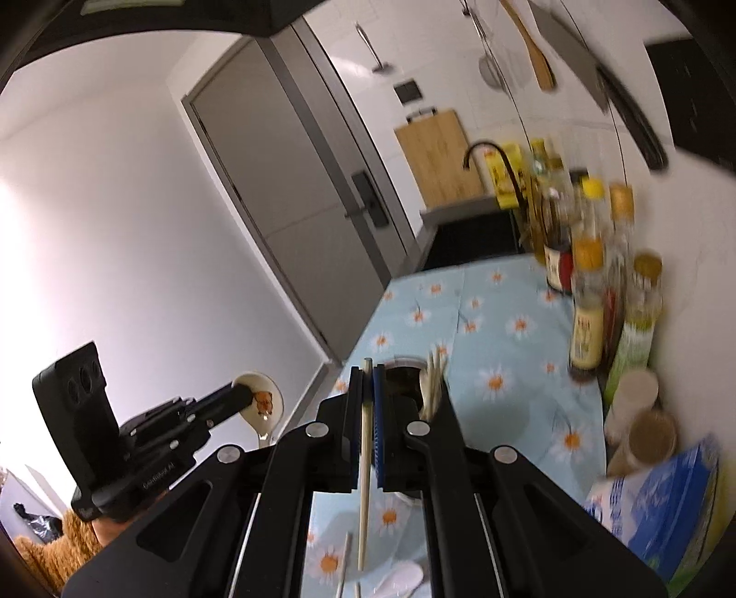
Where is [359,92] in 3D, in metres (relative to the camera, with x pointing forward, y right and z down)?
(0.903, -0.023, -0.857)

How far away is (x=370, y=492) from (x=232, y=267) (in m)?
1.49

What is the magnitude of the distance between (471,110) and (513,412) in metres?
1.01

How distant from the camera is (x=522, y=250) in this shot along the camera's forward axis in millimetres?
641

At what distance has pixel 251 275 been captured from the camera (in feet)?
5.28

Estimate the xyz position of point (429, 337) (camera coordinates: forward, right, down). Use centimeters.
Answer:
(54.2, 12.7, 6.3)

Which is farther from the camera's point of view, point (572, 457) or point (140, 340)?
point (140, 340)

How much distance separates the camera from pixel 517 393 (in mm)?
347

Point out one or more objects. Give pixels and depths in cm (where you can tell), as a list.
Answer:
- single pale chopstick (365, 465)
- blue-and-white bag (663, 502)
- table (515, 364): 39.0 cm
- loose chopstick (343, 571)

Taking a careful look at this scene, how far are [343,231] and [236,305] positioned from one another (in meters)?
0.74

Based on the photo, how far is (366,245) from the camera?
1.37 meters

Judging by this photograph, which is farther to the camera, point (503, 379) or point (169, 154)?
point (169, 154)

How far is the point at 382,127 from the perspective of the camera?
3.194ft

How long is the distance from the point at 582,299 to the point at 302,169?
1293mm

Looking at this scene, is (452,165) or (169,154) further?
(169,154)

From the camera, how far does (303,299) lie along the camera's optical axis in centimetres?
177.7

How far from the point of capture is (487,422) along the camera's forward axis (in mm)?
336

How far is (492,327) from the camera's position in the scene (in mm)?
481
